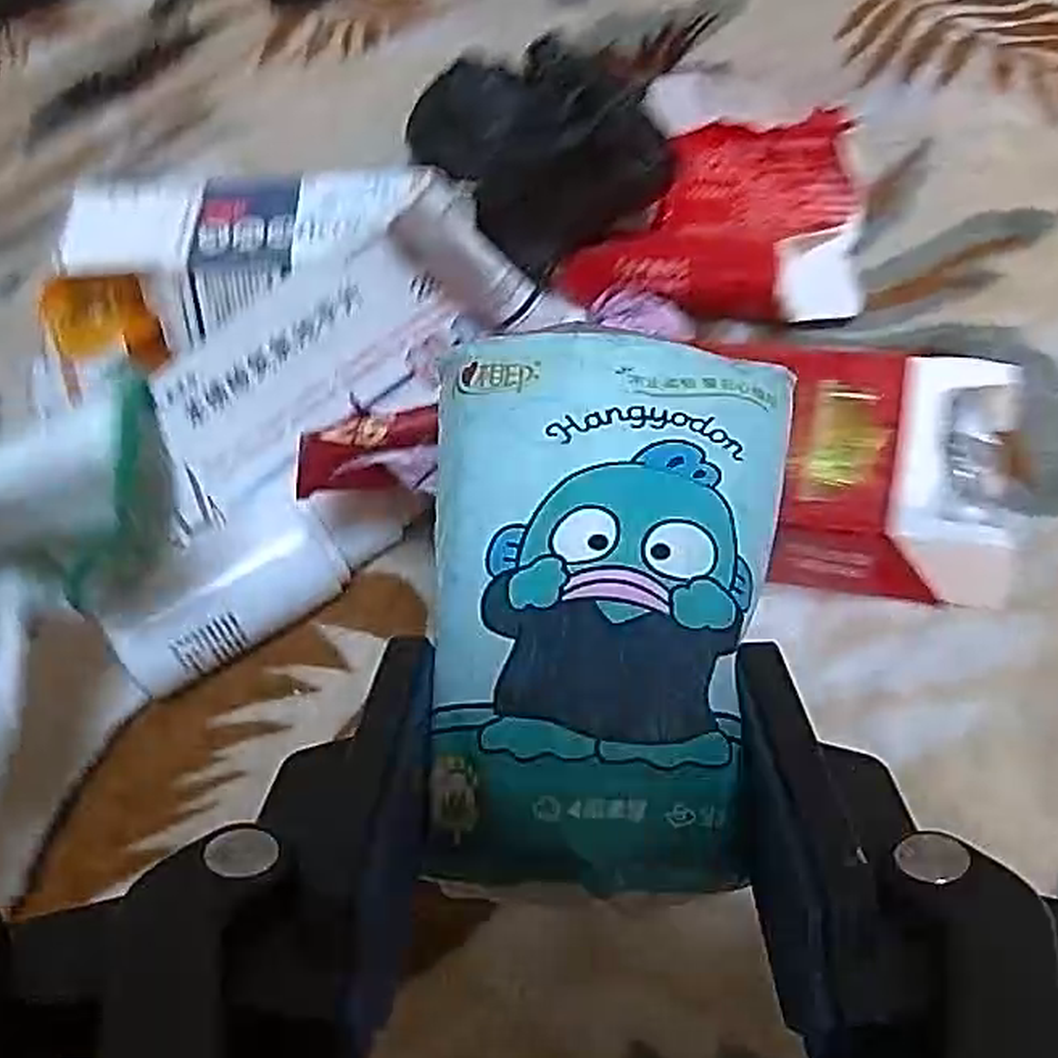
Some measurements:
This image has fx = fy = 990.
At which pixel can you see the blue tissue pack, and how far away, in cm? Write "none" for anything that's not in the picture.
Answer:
(611, 588), 11 centimeters
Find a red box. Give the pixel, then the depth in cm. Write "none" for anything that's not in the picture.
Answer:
(884, 491), 20 centimeters
